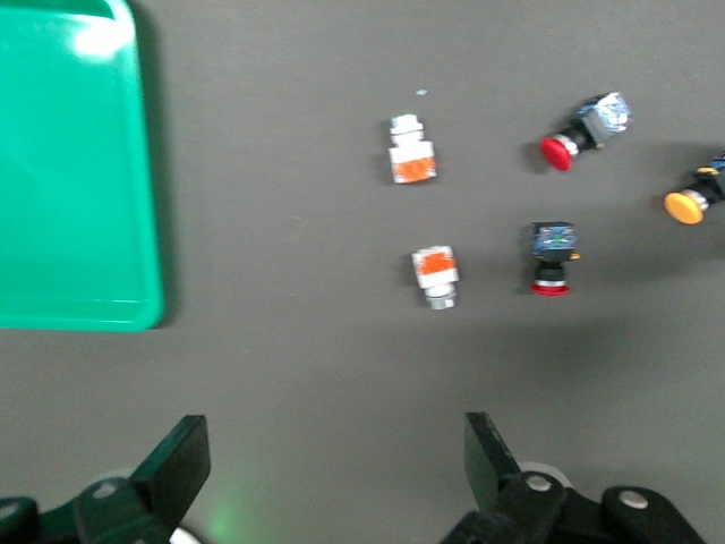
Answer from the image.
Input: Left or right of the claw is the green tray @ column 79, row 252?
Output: left
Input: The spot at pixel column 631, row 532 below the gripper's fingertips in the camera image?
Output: yes
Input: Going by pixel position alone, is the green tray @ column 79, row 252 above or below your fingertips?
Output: above
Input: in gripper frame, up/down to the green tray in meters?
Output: 0.062 up
